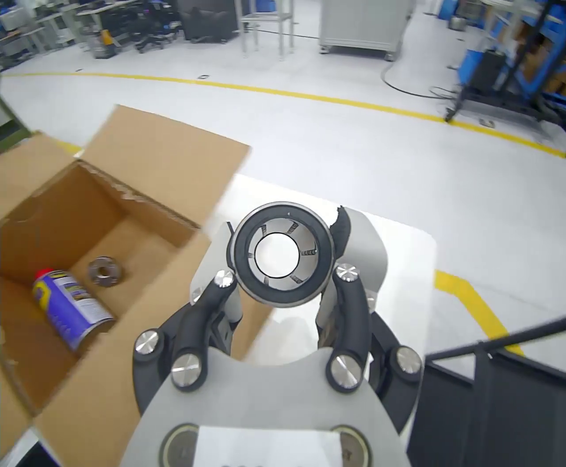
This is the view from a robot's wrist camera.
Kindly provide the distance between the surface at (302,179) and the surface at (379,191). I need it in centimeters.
48 cm
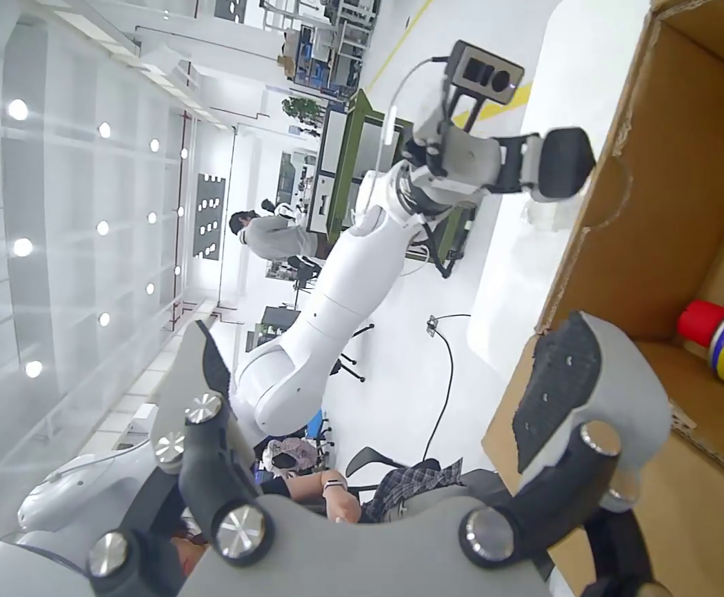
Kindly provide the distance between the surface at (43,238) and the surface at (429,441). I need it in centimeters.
513 cm
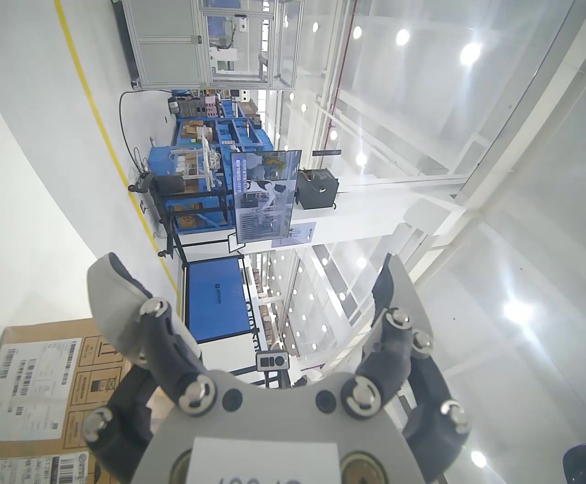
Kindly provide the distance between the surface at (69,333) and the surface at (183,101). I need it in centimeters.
592 cm
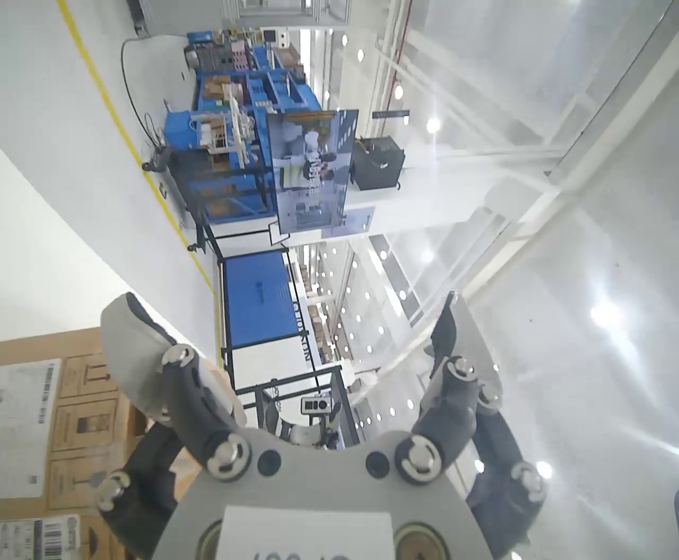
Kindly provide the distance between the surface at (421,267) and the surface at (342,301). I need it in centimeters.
206 cm
